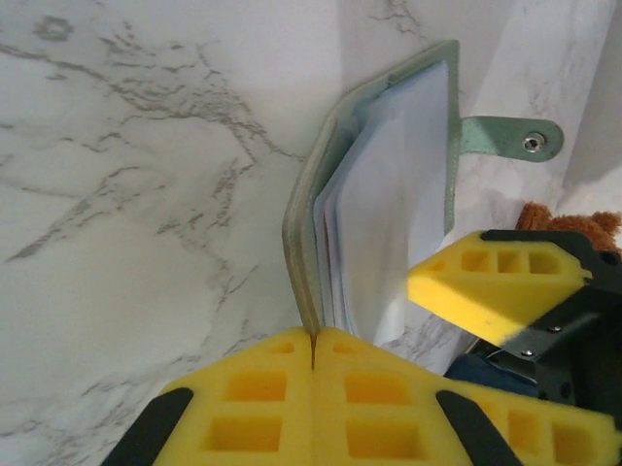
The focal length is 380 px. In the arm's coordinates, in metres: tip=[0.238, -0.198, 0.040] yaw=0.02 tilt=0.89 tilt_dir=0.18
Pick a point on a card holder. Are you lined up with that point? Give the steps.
Card holder: at (396, 152)
Going straight down, the gripper lands at: (231, 302)
Gap right in the picture ≈ 0.073 m
Gap up in the picture ≈ 0.037 m
Picture right, in the arm's axes = (cos(yaw), sin(yaw)) = (cos(0.02), sin(0.02)) = (1.000, 0.020)
Picture up, in the arm's axes = (-sin(yaw), cos(yaw)) = (-0.020, 1.000)
Move = gap right × picture right + gap up × picture up = 0.073 × (1.000, 0.020) + 0.037 × (-0.020, 1.000) = (0.072, 0.038) m
Target = tip + move = (0.238, -0.198) + (0.072, 0.038) = (0.310, -0.160) m
Length of the move = √(0.072² + 0.038²) = 0.081 m
Lined up (within 0.02 m)? 0.081 ≥ 0.02, so no
